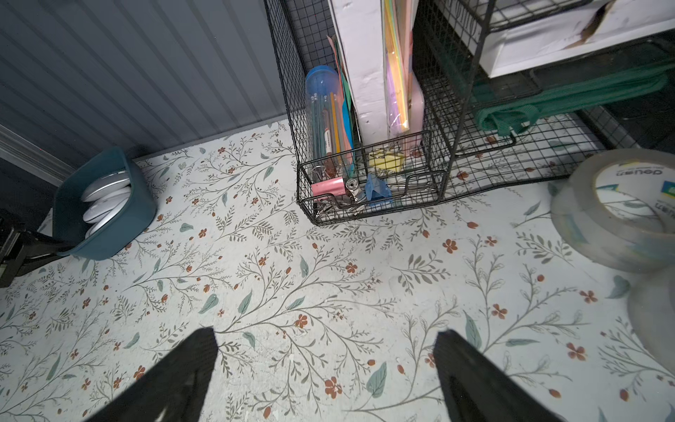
Question: How would you describe where the storage box at pixel (601, 24) is, relative to the fingers, on all three gripper axes?
Answer: 22.0 cm to the right; 12.5 cm up; 17.1 cm forward

